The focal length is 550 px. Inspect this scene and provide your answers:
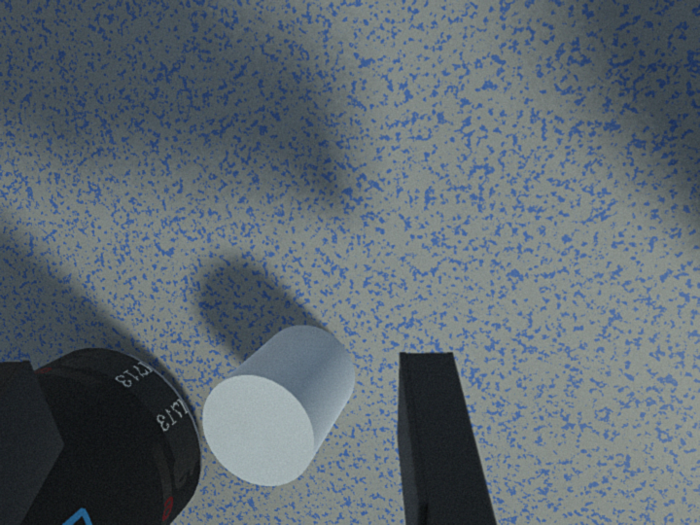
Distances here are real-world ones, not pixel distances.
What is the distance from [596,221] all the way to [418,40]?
0.062 metres

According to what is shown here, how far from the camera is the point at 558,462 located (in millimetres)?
151

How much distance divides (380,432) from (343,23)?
0.114m

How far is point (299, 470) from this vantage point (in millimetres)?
132

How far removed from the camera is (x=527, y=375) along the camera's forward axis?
0.484ft

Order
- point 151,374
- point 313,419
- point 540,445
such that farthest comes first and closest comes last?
point 151,374 → point 540,445 → point 313,419

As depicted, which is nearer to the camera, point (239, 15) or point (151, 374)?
point (239, 15)

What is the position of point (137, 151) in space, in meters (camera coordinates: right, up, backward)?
(-0.063, 0.033, -0.165)

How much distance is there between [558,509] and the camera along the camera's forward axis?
0.154 meters

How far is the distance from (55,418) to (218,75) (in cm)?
10.1

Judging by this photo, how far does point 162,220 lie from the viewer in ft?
0.551

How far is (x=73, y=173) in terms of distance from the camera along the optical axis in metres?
0.173

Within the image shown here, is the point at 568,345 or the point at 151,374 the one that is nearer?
the point at 568,345

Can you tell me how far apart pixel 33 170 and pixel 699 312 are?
19.5 cm

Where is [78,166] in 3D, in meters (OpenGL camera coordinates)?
(-0.085, 0.030, -0.172)

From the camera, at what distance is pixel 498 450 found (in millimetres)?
155

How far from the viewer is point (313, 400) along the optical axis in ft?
0.437
